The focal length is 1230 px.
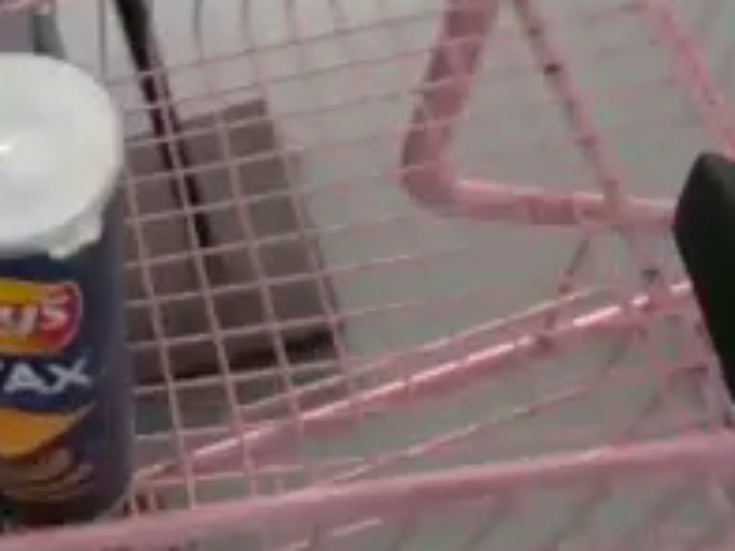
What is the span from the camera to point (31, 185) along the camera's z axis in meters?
0.32

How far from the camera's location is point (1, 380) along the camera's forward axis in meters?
0.38

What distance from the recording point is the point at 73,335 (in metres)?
0.36

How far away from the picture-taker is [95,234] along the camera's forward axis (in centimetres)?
32.9
